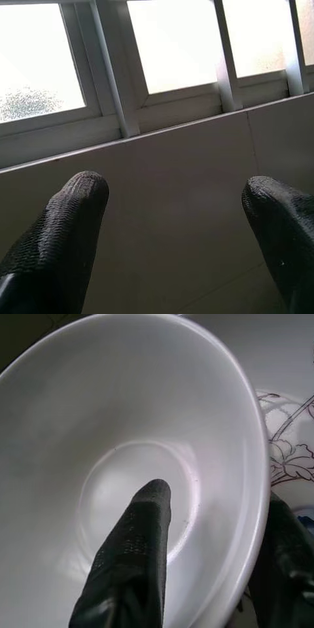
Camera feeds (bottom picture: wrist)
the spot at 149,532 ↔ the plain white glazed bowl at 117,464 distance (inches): 3.5
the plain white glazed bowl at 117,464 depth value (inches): 5.9
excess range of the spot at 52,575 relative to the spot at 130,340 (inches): 1.0
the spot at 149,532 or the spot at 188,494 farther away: spot at 188,494
